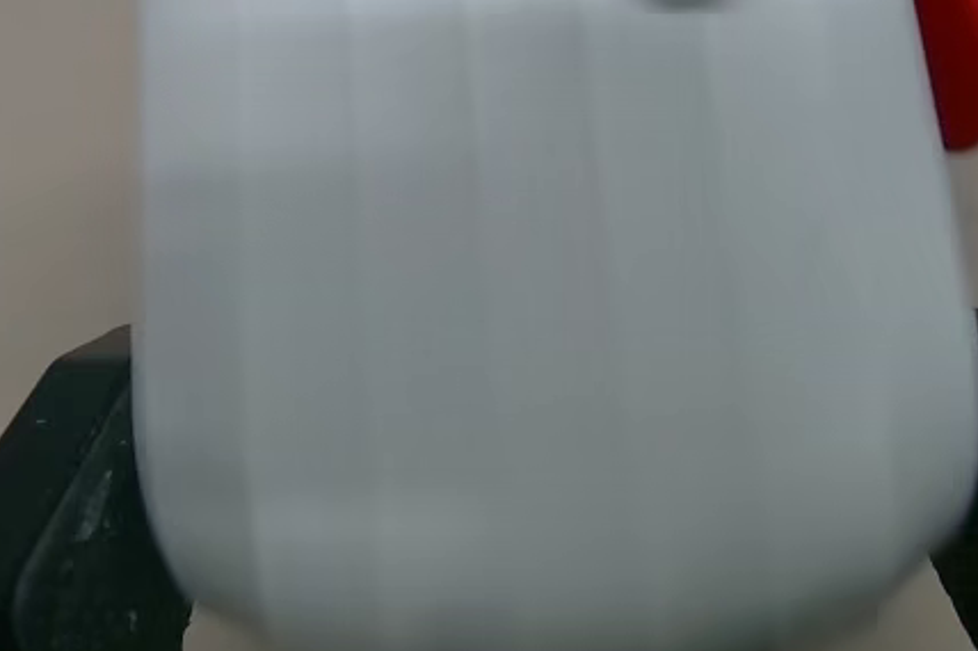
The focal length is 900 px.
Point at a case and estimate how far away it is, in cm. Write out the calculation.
Position in the image: (560, 293)
Edge pixels: (142, 210), (950, 207)
Size in pixels = √((950 - 142)² + (210 - 207)²) = 808 px
Actual size ≈ 6.1 cm
Distance from the camera = focal length × actual size / size in pixels = 900 × 6.1 / 808 = 6.8 cm
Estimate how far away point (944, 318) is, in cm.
6.5
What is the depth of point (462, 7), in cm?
6.7
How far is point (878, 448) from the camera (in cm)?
6.1
